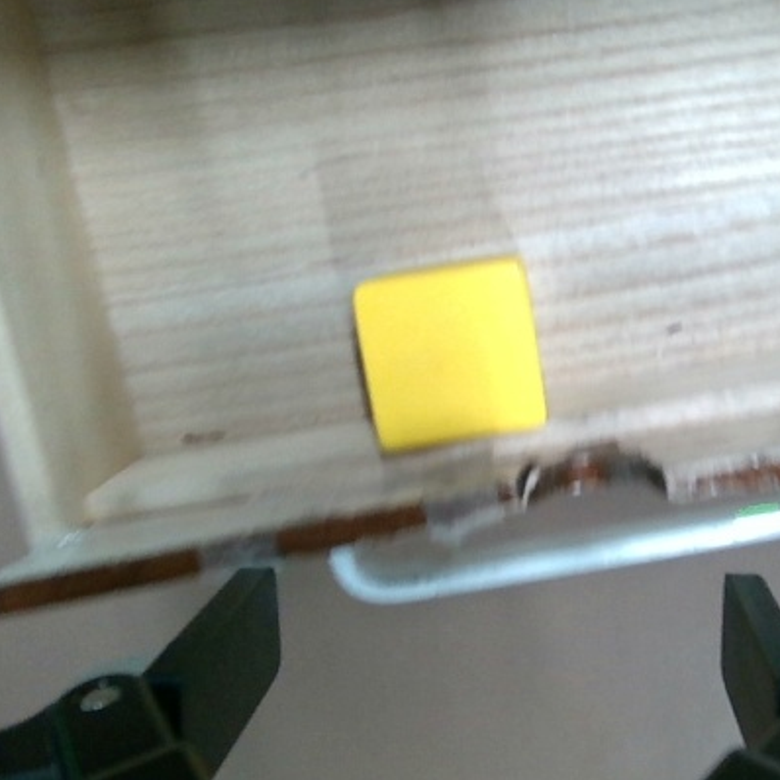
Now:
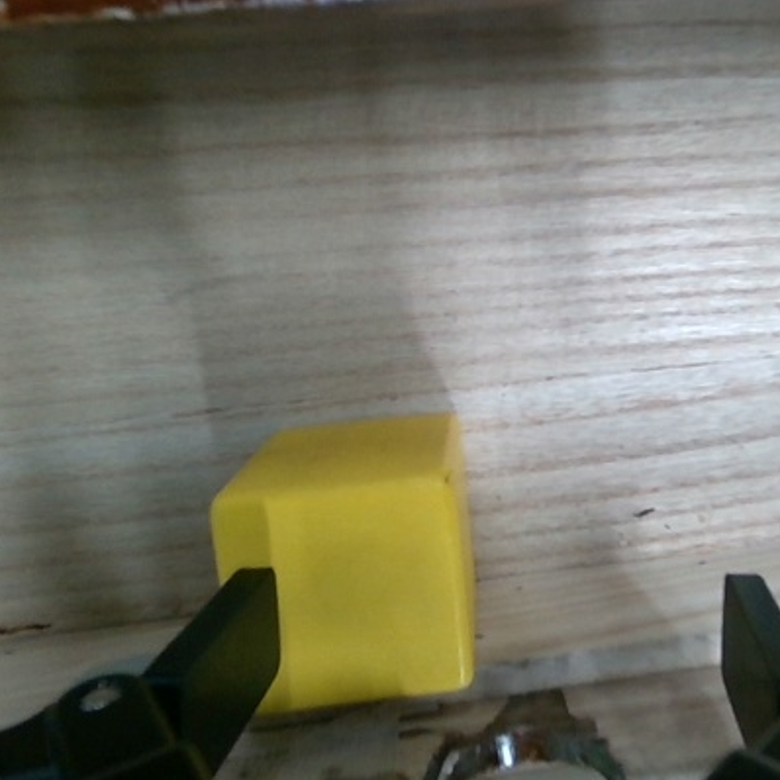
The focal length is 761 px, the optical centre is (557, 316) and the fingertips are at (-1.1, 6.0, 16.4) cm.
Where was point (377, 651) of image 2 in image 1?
[475, 394]
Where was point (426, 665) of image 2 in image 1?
[512, 404]
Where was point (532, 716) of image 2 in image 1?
[593, 448]
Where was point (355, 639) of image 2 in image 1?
[459, 386]
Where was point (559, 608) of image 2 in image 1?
[610, 394]
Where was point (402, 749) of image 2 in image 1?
[498, 468]
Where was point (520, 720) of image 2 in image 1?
[584, 450]
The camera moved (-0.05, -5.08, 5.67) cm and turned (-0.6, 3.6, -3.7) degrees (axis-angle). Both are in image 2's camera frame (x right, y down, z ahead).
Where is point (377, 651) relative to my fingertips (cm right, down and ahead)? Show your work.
In image 1: (475, 394)
Lens distortion: small
Corrected for the turn = (475, 394) rotated by (0.6, -3.6, 3.7) degrees = (422, 380)
Disparity in y = 380 - 651 = -271 px
Pixels from centre = 380 - 316 = 64 px
Depth = (focal length * move down - pixels from centre * move ahead) / disparity = (761 * (-5.08) - 64 * 5.67) / (-271) = (-3865.88 - 362.88) / (-271) = -4228.76 / (-271) = 15.6 cm
Right of the camera = (x - centre x) * depth / focal length = (377 - 557) * 15.6 / 761 = -3.7 cm
Down from the camera = (y - centre y) * depth / focal length = (651 - 316) * 15.6 / 761 = 6.9 cm
Offset = (right, down, depth) - fingertips = (-3.7, 6.9, 15.6) - (-1.1, 6.0, 16.4) = (-2.6, 0.9, -0.8) cm
If I closed now, would that point be between the fingertips? maybe
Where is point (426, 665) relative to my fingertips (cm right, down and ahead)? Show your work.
In image 1: (512, 404)
Lens distortion: small
Corrected for the turn = (512, 404) rotated by (0.6, -3.6, 3.7) degrees = (459, 392)
Disparity in y = 392 - 665 = -273 px
Pixels from centre = 392 - 316 = 76 px
Depth = (focal length * move down - pixels from centre * move ahead) / disparity = (761 * (-5.08) - 76 * 5.67) / (-273) = (-3865.88 - 430.92) / (-273) = -4296.8 / (-273) = 15.7 cm
Right of the camera = (x - centre x) * depth / focal length = (426 - 557) * 15.7 / 761 = -2.7 cm
Down from the camera = (y - centre y) * depth / focal length = (665 - 316) * 15.7 / 761 = 7.2 cm
Offset = (right, down, depth) - fingertips = (-2.7, 7.2, 15.7) - (-1.1, 6.0, 16.4) = (-1.6, 1.2, -0.7) cm
If I closed now, would that point be between the fingertips? maybe
